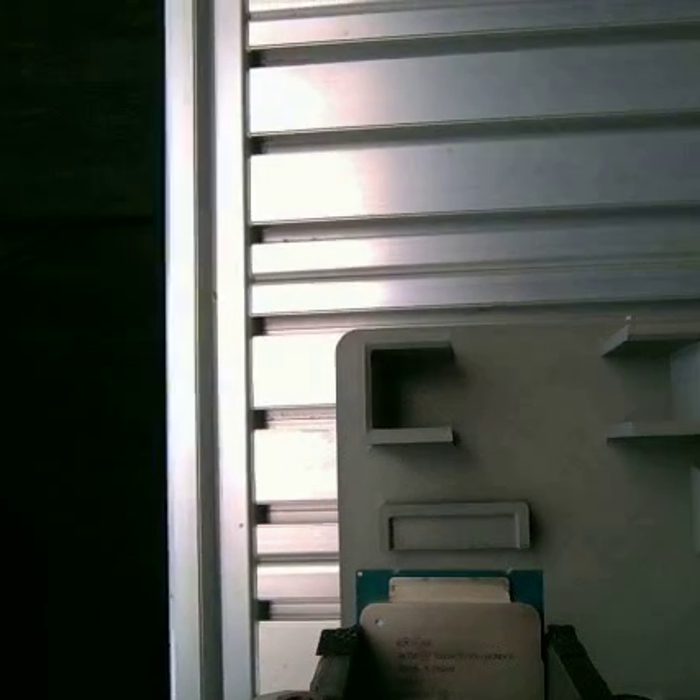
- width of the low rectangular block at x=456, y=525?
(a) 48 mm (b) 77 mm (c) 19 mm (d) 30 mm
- c
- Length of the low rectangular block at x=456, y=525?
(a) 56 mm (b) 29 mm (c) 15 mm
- a
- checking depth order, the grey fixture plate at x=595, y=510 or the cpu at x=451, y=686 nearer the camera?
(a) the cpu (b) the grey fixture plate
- a
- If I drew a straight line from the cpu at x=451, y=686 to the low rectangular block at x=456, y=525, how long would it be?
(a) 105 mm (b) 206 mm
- a
